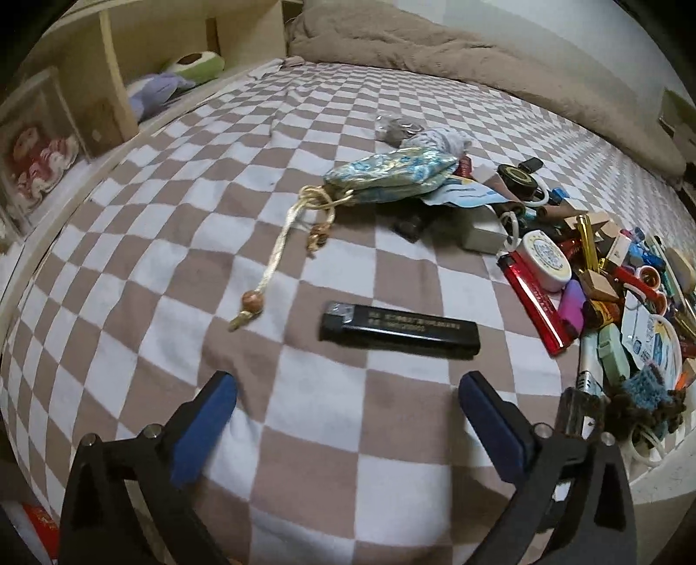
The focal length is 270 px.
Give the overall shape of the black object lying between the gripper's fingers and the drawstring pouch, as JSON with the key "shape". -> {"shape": "rectangular"}
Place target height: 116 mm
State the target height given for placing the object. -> The target height for placing is 116 mm.
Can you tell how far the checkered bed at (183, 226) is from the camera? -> 16.1 cm.
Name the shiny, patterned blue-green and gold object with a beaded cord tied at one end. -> A drawstring pouch
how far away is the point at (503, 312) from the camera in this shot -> 14.1 cm.
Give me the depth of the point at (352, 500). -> 8.1 cm.
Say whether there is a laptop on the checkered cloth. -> No, there isn't.
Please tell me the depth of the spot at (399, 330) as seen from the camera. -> 12.1 cm.
